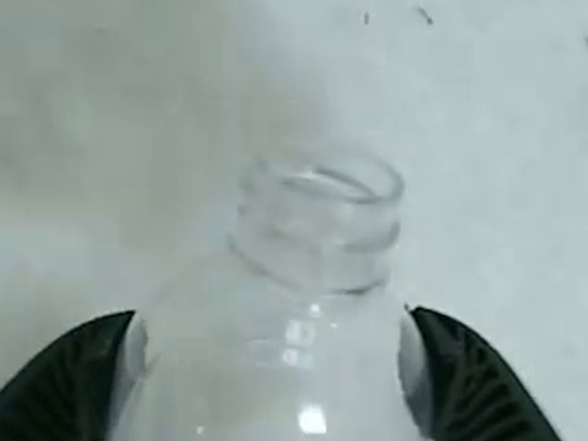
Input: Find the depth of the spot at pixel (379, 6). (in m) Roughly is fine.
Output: Roughly 0.14 m.
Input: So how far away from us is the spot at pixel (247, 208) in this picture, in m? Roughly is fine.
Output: Roughly 0.14 m.
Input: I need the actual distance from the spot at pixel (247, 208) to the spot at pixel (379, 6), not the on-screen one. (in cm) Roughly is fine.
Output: Roughly 4 cm.
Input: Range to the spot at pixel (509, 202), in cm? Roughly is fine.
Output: Roughly 15 cm.
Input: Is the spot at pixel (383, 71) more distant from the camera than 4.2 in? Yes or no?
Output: Yes.
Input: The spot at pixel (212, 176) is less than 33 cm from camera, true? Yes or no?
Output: Yes.
